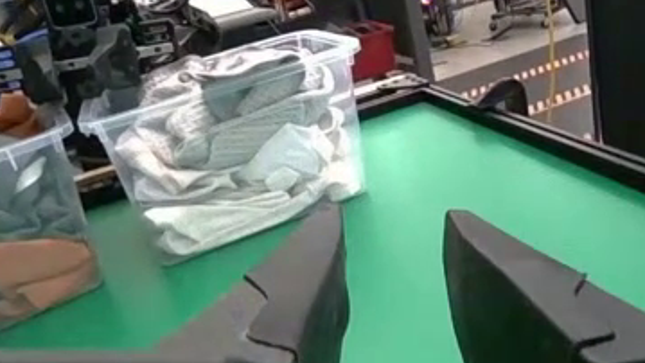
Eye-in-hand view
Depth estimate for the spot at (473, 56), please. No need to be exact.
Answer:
414 cm
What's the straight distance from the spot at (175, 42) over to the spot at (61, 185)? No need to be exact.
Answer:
17 cm
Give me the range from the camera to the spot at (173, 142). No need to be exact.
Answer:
50 cm
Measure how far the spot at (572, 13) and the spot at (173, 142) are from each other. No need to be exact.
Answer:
463 cm
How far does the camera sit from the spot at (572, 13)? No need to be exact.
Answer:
443 cm
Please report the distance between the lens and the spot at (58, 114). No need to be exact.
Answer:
53 cm
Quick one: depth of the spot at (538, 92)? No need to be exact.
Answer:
323 cm
